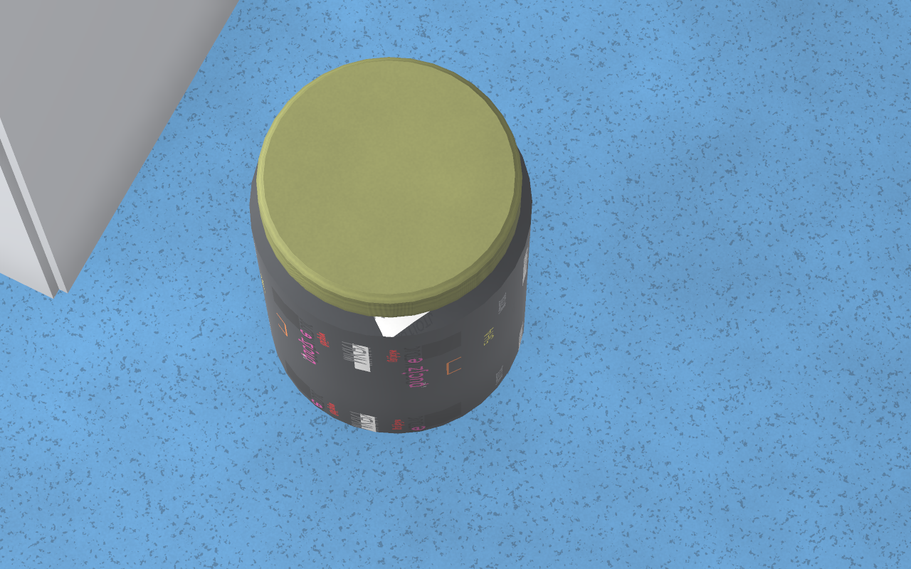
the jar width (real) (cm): 7.5
